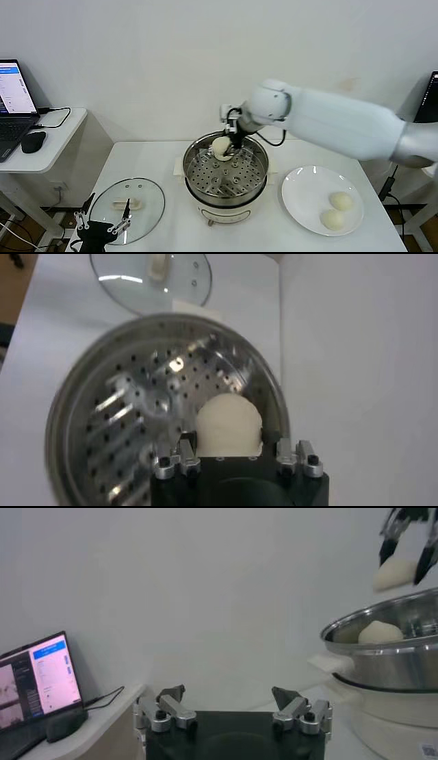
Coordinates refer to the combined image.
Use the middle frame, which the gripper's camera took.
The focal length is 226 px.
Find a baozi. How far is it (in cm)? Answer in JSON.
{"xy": [229, 424], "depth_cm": 23.0}
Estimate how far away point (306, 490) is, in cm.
13.9
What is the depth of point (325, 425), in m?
0.496
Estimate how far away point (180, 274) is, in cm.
56.8
